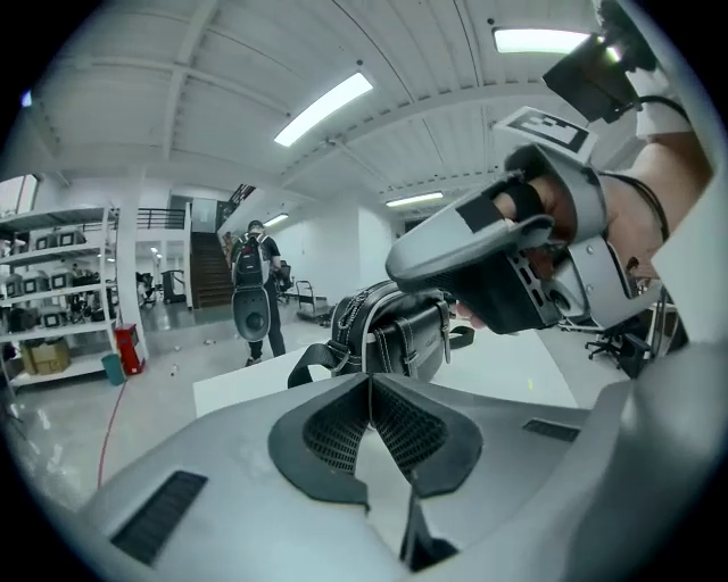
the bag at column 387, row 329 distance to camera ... 176 millimeters
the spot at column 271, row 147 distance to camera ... 1759 millimeters
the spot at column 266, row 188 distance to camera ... 2466 millimeters
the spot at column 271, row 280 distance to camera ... 1451 millimeters
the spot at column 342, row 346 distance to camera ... 163 millimeters
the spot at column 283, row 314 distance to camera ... 3150 millimeters
